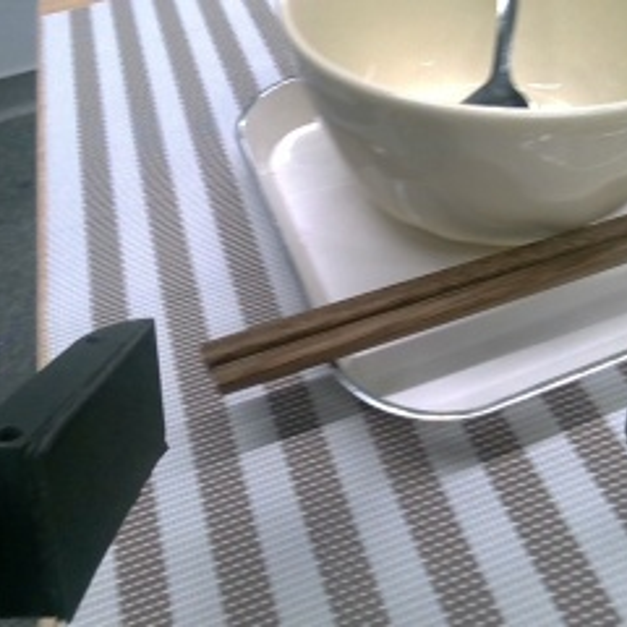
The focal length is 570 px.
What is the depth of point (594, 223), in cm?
15.4
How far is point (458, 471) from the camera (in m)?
0.138
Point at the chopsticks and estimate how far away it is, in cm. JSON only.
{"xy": [552, 257], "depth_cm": 14.7}
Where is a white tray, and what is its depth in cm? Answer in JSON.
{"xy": [615, 325], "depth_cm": 15.6}
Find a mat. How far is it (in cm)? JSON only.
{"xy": [369, 521], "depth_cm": 13.3}
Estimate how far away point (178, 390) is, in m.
0.158
